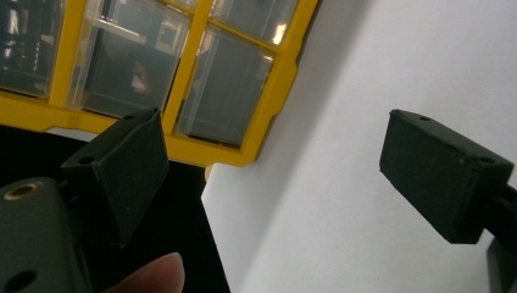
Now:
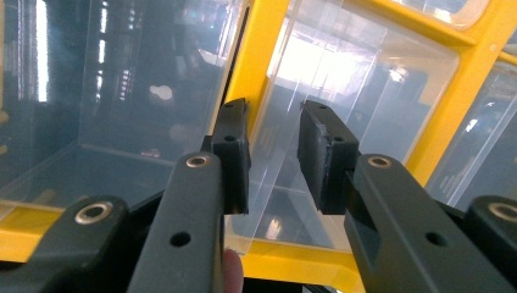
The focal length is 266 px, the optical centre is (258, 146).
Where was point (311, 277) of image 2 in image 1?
hidden
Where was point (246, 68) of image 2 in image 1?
[71, 12]
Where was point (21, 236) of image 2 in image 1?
out of view
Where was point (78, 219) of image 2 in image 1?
on the gripper
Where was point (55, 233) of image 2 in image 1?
on the gripper
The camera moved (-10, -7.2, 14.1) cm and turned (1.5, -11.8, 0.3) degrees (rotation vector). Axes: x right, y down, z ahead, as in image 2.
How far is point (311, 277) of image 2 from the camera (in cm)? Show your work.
Same point in image 1: hidden, so can't triangulate
Depth by eye ≈ 13.8 cm
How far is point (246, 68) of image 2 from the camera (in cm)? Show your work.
Same point in image 1: (71, 12)
Lens distortion: small
Without the rotation = (71, 12) rotated by (-1.5, 11.8, -0.3) degrees = (144, 35)
Parallax in x = 144 - 246 = -102 px
Pixels from centre = 144 - 258 = -114 px
Depth = (focal length · move right - pixels from centre · move ahead) / parallax = (266 · (-10) - (-114) · 14.1) / (-102) = (-2660 - (-1607.4)) / (-102) = -1052.6 / (-102) = 10.3 cm
